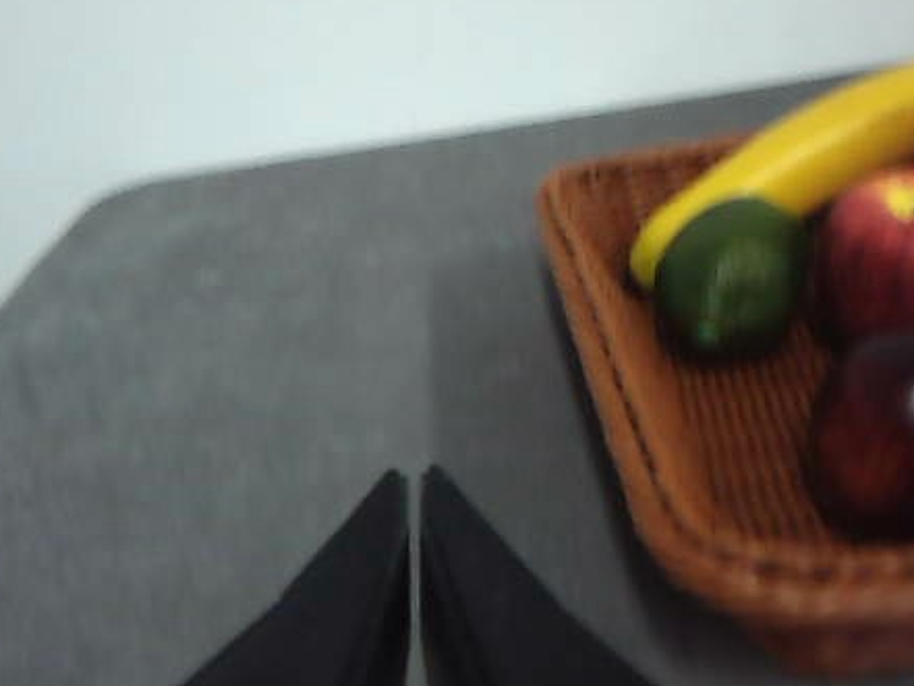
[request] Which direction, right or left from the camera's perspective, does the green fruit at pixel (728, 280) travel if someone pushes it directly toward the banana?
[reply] Right.
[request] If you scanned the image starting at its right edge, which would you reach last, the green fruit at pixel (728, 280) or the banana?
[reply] The green fruit.
